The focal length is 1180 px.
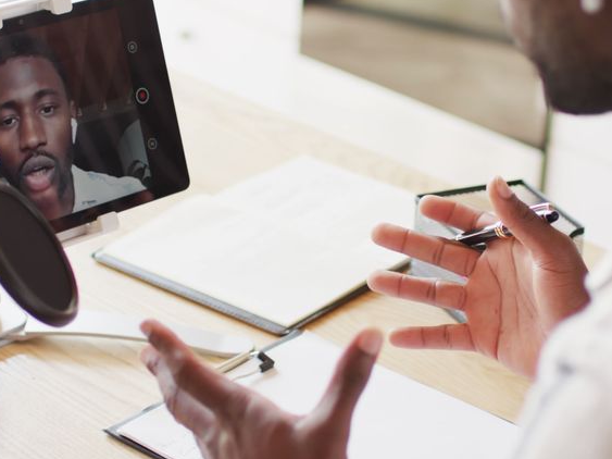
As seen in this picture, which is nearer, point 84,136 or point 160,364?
point 160,364

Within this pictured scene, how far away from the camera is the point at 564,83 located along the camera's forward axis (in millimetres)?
874

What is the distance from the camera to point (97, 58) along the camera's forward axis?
1.28 m

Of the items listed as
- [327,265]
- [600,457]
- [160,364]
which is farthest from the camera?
[327,265]

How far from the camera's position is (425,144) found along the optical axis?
3.16 meters

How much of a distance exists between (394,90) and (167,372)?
7.78 ft

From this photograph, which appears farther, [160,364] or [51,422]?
[51,422]

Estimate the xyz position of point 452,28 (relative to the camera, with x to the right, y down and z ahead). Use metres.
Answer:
(0.38, -0.52, 3.03)

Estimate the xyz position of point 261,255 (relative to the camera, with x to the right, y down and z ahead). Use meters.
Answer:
(-0.05, 0.03, 1.46)

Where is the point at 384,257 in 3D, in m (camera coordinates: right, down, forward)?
(0.10, 0.03, 1.46)

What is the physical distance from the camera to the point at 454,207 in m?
1.31

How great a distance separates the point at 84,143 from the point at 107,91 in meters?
0.06

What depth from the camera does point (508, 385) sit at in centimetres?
124

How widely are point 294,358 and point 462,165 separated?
187cm

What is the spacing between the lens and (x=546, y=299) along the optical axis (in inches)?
46.4

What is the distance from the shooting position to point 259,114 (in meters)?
1.83

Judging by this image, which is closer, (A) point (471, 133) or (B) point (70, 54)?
(B) point (70, 54)

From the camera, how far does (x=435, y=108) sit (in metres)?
3.15

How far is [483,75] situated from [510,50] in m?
0.13

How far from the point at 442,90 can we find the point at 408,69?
13 centimetres

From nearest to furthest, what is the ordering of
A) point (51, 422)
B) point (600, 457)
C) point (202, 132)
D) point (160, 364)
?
point (600, 457)
point (160, 364)
point (51, 422)
point (202, 132)

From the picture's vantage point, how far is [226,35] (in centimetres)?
361

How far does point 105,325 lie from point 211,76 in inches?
96.9
